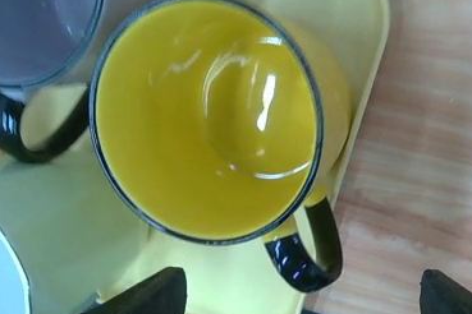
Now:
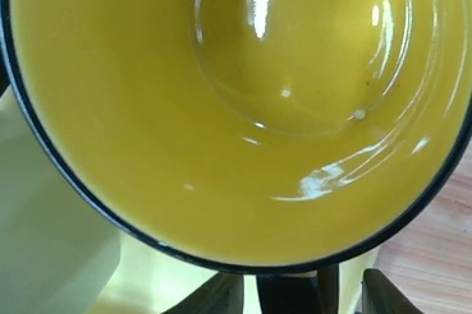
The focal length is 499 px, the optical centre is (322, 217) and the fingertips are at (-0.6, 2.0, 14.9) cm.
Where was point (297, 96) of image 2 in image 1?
[267, 155]
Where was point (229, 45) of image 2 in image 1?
[227, 123]
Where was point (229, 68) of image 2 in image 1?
[226, 136]
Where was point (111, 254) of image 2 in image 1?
[127, 249]
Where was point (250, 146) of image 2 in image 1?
[219, 176]
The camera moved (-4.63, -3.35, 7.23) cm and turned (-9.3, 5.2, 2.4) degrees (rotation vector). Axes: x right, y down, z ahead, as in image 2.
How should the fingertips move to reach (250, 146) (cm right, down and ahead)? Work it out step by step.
Same point in image 1: (219, 176)
Lens distortion: small
With the camera's turn undone = (219, 176) rotated by (9.3, -5.2, -2.4) degrees = (164, 96)
Disparity in x = 164 - 250 = -86 px
Pixels from centre = 164 - 322 = -158 px
Depth = (focal length × move right - pixels from centre × move ahead) / disparity = (499 × (-4.63) - (-158) × 7.23) / (-86) = (-2310.37 - (-1142.34)) / (-86) = -1168.03 / (-86) = 13.6 cm
Right of the camera = (x - centre x) × depth / focal length = (250 - 322) × 13.6 / 499 = -2.0 cm
Down from the camera = (y - centre y) × depth / focal length = (146 - 217) × 13.6 / 499 = -1.9 cm
Offset = (right, down, depth) - fingertips = (-2.0, -1.9, 13.6) - (-0.6, 2.0, 14.9) = (-1.4, -3.9, -1.3) cm
Between the fingers? no
